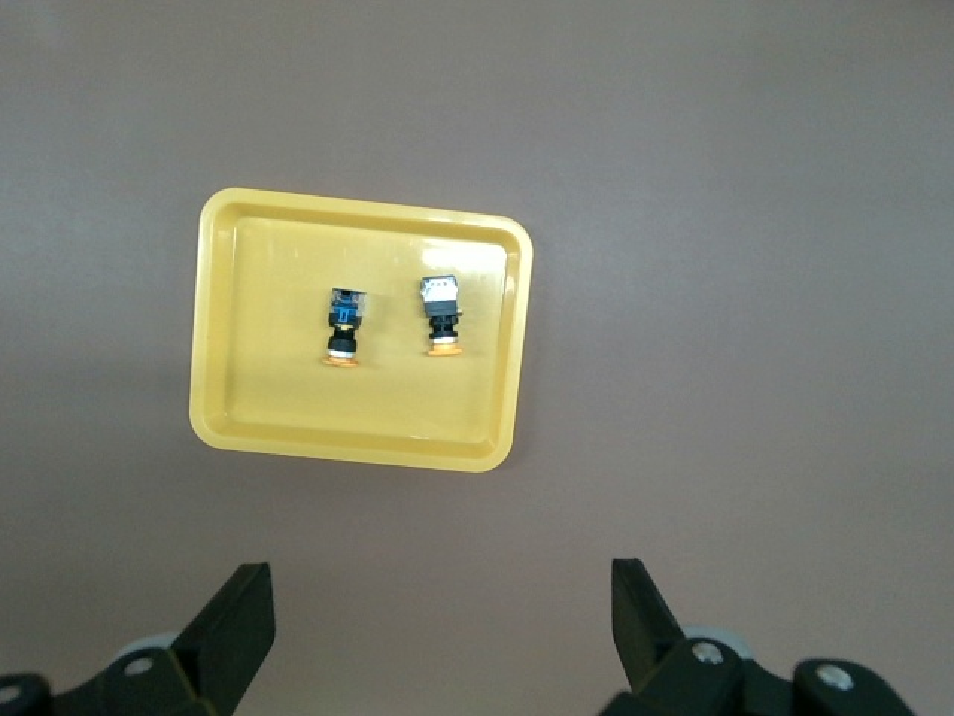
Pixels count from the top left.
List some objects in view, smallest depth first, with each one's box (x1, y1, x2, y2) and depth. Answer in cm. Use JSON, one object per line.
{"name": "small toy figure", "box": [323, 288, 365, 367], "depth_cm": 57.0}
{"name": "small toy figure", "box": [420, 276, 462, 357], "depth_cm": 57.5}
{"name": "yellow tray", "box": [189, 189, 532, 471], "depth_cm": 59.8}

